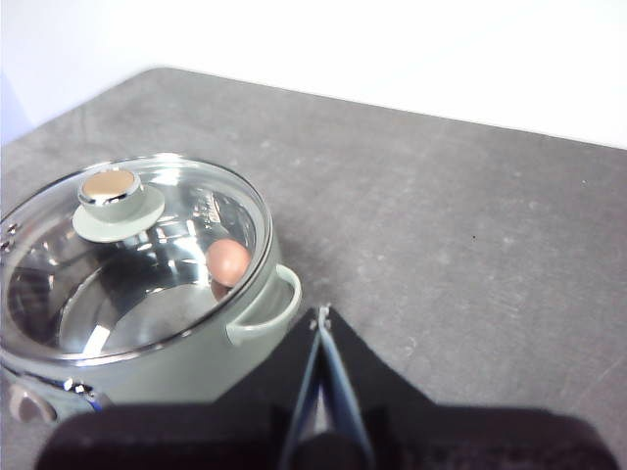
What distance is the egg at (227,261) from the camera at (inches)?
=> approx. 17.2 in
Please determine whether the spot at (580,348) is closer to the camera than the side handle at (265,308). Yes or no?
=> no
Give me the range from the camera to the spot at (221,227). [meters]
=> approx. 0.458 m
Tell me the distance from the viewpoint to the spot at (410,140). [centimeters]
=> approx. 72.6 cm
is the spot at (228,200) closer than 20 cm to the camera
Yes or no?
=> no
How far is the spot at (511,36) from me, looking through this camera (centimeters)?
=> approx. 65.9 cm
